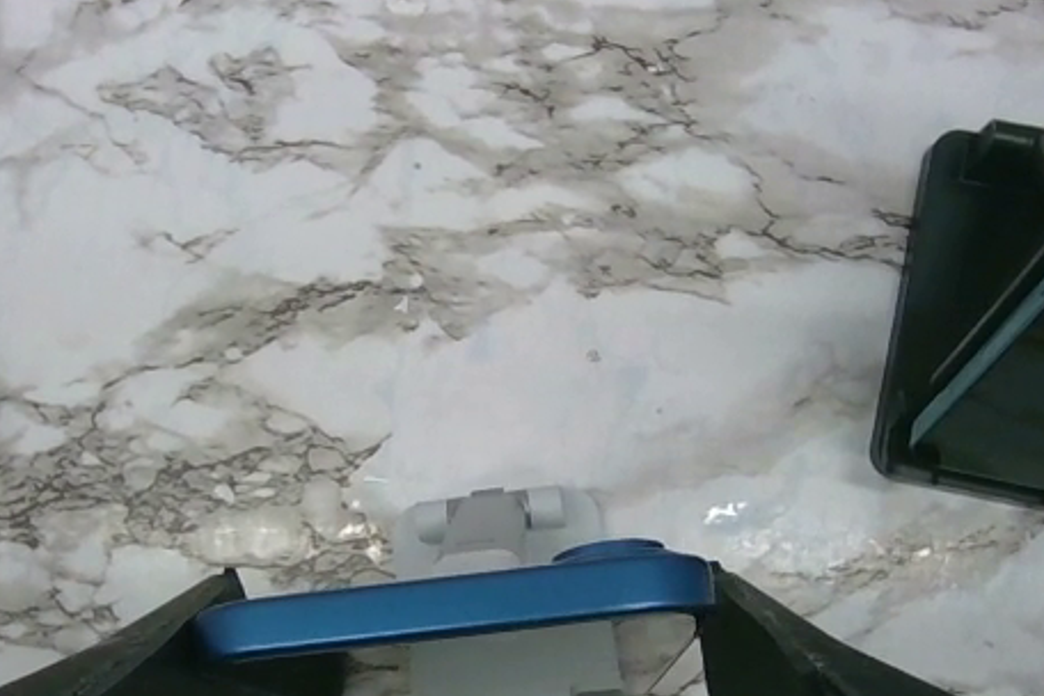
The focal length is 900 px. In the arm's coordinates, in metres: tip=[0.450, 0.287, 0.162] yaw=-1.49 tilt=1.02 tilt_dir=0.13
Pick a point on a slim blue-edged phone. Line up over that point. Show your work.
Slim blue-edged phone: pixel (617, 578)
Going straight down, the gripper lands at: (470, 597)
Gap right in the picture ≈ 0.023 m
Gap up in the picture ≈ 0.001 m
Picture right, in the arm's axes = (cos(yaw), sin(yaw)) = (cos(-1.49), sin(-1.49)) = (0.081, -0.997)
Picture up, in the arm's axes = (-sin(yaw), cos(yaw)) = (0.997, 0.081)
Move = gap right × picture right + gap up × picture up = 0.023 × (0.081, -0.997) + 0.001 × (0.997, 0.081) = (0.003, -0.023) m
New position = tip + move = (0.450, 0.287) + (0.003, -0.023) = (0.453, 0.264) m
Distance to move = √(0.003² + (-0.023)²) = 0.023 m
Lined up before the move (within 0.02 m)? 0.023 ≥ 0.02, so no
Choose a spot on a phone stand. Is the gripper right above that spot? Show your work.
Phone stand: pixel (1013, 193)
Going straight down, the gripper lands at: (470, 597)
Gap right in the picture ≈ 0.156 m
Gap up in the picture ≈ 0.126 m
Picture right, in the arm's axes = (cos(yaw), sin(yaw)) = (cos(-1.49), sin(-1.49)) = (0.081, -0.997)
Picture up, in the arm's axes = (-sin(yaw), cos(yaw)) = (0.997, 0.081)
Move = gap right × picture right + gap up × picture up = 0.156 × (0.081, -0.997) + 0.126 × (0.997, 0.081) = (0.138, -0.145) m
New position = tip + move = (0.450, 0.287) + (0.138, -0.145) = (0.588, 0.142) m
Distance to move = √(0.138² + (-0.145)²) = 0.200 m
Lined up (within 0.02 m)? 0.200 ≥ 0.02, so no
